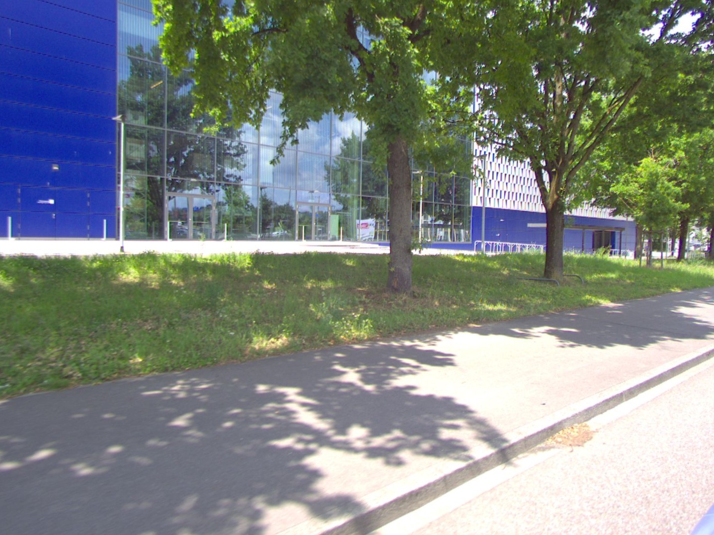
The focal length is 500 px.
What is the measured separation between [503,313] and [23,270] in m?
9.09

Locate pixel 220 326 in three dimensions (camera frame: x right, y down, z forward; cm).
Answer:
(-179, 74, 650)

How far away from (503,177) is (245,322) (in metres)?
41.7

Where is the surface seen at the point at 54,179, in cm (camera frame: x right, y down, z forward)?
(-1258, -351, 2011)

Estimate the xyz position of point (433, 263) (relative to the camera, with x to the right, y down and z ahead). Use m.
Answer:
(2.64, -0.15, 17.45)

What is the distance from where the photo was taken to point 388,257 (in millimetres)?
11027

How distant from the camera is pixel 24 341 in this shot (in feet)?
17.8

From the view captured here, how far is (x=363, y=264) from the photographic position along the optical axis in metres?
15.4

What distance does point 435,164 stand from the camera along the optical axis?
11.3 metres

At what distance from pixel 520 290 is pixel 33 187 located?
18.8 m

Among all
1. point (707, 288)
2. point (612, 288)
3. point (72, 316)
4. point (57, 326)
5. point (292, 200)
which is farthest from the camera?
point (292, 200)

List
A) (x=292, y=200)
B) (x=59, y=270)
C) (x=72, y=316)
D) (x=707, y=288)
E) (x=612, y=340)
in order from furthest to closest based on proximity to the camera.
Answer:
(x=292, y=200) > (x=707, y=288) > (x=59, y=270) > (x=612, y=340) > (x=72, y=316)

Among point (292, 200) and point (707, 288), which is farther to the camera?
point (292, 200)

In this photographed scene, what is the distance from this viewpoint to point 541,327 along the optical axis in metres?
8.60

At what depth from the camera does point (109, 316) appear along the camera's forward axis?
22.5 ft

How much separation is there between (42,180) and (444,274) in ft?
54.6

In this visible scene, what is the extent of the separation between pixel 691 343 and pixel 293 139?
745cm

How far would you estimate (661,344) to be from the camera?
756 cm

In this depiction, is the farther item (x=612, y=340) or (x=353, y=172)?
(x=353, y=172)

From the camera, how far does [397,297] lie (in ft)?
35.6

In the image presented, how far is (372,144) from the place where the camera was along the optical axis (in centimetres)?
819

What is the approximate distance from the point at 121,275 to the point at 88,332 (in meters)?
4.43

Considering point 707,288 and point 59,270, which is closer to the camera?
point 59,270
